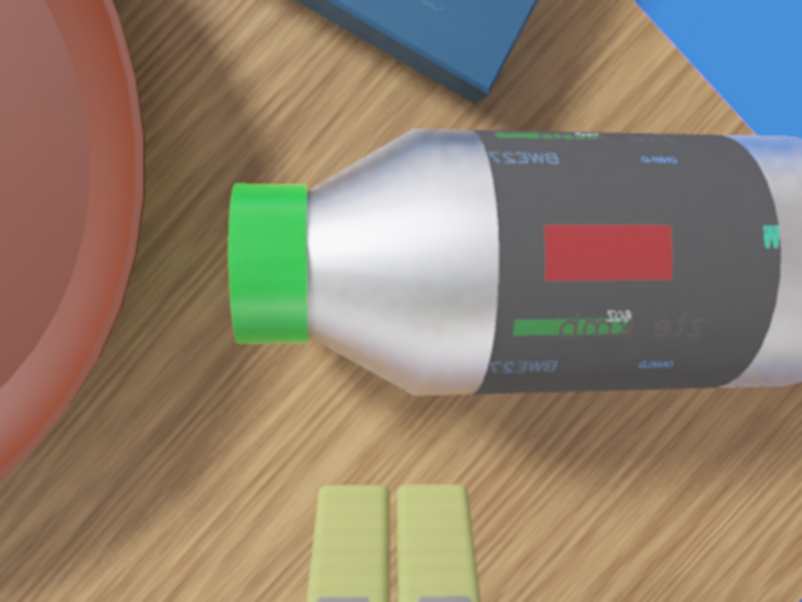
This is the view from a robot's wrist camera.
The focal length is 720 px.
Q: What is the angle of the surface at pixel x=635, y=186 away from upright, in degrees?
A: 57
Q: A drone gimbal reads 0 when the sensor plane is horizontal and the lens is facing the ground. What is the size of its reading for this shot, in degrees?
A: 10
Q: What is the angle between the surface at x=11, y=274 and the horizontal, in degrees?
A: 0
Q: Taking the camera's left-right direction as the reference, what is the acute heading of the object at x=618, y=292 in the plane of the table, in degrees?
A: 0
